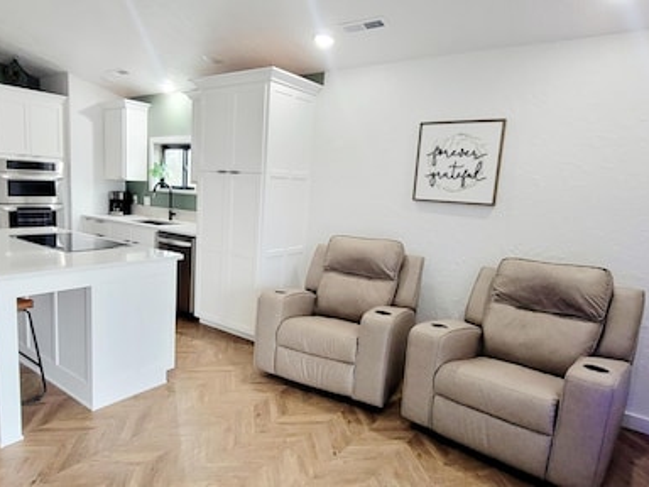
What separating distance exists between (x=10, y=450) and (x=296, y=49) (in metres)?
3.12

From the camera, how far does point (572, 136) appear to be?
2910mm

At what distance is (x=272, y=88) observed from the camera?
3393mm

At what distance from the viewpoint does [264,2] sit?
2.94 metres

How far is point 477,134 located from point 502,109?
208 mm

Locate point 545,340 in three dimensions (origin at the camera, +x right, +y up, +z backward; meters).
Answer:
(1.13, -0.51, -2.54)

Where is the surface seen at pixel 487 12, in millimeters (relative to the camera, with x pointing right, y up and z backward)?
(901, 1298, -2704)

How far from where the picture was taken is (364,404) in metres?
2.85

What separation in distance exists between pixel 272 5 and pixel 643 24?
6.80 feet

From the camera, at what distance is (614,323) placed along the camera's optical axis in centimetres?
248

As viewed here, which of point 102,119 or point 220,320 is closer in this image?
point 220,320

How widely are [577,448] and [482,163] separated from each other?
1.77m

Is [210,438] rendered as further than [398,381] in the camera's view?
No

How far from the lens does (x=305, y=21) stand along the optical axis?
10.0 ft

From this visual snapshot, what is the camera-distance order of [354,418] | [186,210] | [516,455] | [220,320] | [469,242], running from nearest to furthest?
[516,455], [354,418], [469,242], [220,320], [186,210]

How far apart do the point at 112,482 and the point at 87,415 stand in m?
0.63

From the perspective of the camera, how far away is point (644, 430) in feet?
9.33

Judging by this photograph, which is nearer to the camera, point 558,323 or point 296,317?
point 558,323

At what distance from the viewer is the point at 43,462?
1.99m

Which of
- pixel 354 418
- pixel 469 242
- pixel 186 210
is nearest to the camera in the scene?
pixel 354 418

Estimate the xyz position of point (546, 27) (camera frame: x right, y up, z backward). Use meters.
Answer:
(1.25, 1.23, -2.78)

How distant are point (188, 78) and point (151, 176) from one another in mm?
1265

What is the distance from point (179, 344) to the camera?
11.7ft
